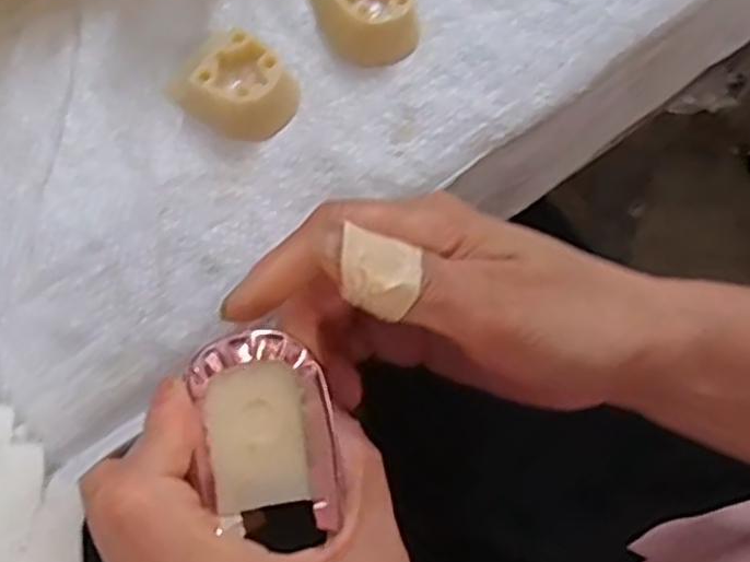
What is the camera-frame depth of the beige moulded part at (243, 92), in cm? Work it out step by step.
Opposite edges: (196, 55), (287, 124)
Real size across the line of sight ≈ 4.4 cm
Apparent size = √((287 - 196)² + (124 - 55)²) = 114 px
Focal length ≈ 780 px
Depth = focal length × real size / apparent size = 780 × 4.4 / 114 = 30.1 cm
